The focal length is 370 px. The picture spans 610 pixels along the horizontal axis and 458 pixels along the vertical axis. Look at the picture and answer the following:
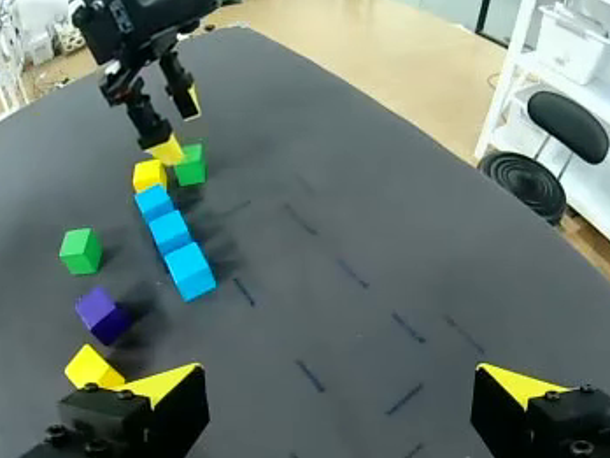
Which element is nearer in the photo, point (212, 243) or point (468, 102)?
point (212, 243)

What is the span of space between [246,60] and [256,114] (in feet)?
0.627

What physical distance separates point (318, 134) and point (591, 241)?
143.8cm

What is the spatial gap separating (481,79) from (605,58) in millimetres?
1141

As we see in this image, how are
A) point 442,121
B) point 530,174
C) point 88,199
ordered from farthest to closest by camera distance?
point 442,121 > point 530,174 > point 88,199

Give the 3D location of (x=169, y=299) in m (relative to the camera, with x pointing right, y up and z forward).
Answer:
(-0.116, -0.058, 0.296)

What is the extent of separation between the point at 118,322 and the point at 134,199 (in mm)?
158

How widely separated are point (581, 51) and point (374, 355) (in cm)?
135.1

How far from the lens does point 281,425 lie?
0.228 metres

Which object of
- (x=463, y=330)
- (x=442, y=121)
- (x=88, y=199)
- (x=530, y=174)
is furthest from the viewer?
(x=442, y=121)

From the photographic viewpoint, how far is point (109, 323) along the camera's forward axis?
0.256 meters

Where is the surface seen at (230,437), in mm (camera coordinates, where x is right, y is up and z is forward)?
(-55, -141, 222)

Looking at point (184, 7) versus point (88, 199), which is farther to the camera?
point (88, 199)

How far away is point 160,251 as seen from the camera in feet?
1.078

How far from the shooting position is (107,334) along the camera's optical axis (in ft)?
0.849

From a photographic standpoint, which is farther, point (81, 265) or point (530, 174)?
point (530, 174)

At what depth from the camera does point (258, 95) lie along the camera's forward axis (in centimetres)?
51.2

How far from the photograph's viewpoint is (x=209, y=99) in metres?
0.511

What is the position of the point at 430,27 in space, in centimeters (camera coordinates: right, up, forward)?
(107.8, 185.5, 287.4)

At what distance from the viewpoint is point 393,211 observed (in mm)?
359

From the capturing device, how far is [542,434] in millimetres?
57

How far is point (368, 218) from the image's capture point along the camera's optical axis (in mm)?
353

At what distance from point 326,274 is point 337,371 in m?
0.086
